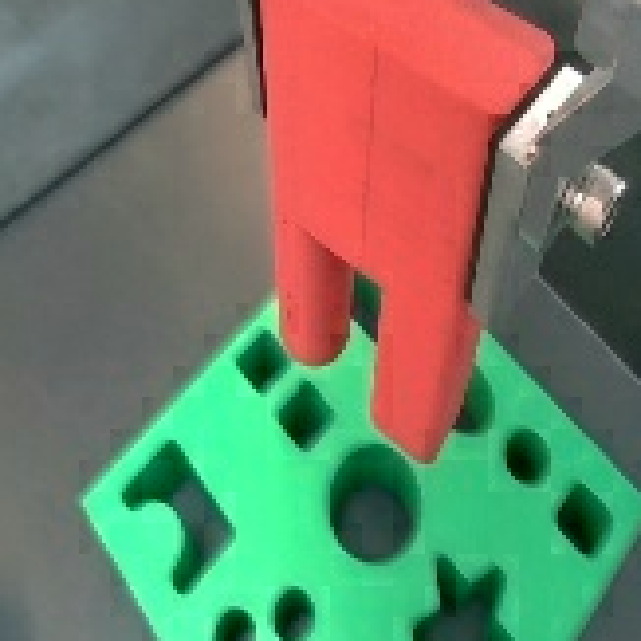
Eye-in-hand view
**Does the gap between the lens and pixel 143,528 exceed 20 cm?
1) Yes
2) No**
1) Yes

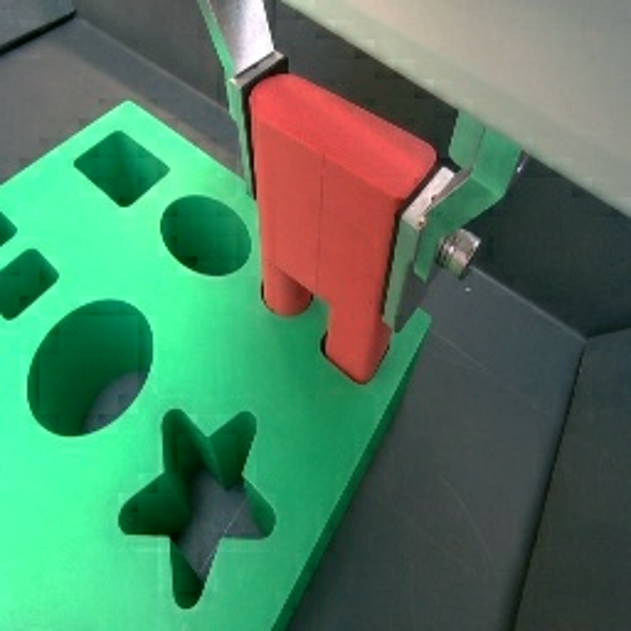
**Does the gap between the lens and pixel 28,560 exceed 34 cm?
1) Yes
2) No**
2) No

